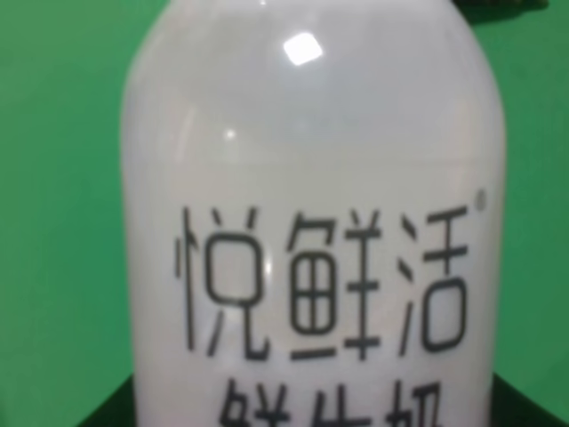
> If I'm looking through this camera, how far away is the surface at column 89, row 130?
14.6 inches
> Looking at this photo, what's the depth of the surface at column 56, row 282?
13.5 inches
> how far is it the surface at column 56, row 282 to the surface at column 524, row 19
14.5 inches
